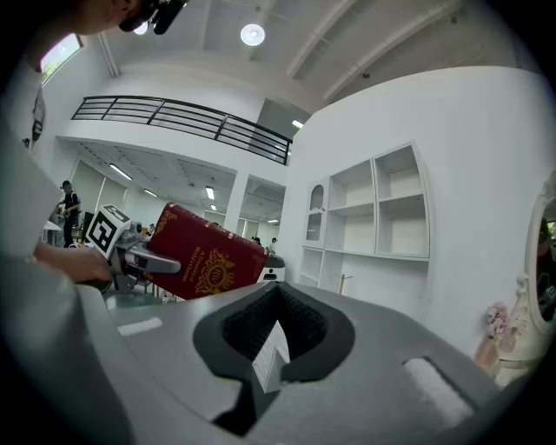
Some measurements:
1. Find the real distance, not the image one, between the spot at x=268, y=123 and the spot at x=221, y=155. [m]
Roughly 2.41 meters.
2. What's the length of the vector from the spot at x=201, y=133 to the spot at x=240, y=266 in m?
I get 2.94 meters.
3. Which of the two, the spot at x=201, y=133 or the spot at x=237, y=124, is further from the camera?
The spot at x=237, y=124, I'd say.
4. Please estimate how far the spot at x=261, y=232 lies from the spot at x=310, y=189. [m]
They're about 4.79 meters apart.
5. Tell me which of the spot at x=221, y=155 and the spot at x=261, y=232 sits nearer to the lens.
The spot at x=221, y=155 is nearer.
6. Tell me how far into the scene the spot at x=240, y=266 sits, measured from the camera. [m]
0.25 meters.
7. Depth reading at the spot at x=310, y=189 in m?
The depth is 1.30 meters.
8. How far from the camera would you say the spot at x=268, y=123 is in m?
Roughly 3.46 meters from the viewpoint.
